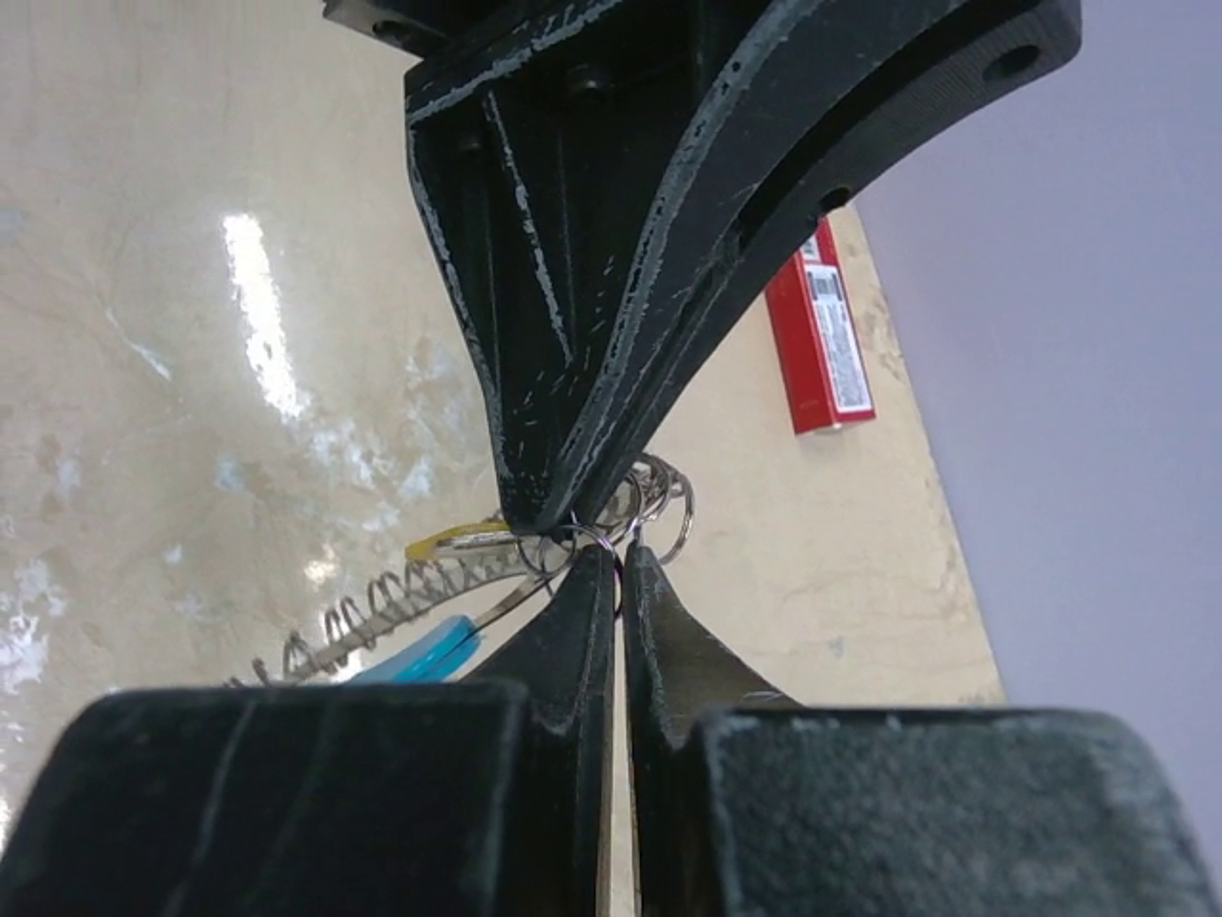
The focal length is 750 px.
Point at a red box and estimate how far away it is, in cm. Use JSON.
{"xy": [808, 300], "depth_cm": 58.2}
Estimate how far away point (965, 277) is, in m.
0.629
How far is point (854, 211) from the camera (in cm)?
69.5
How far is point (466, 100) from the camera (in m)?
0.125
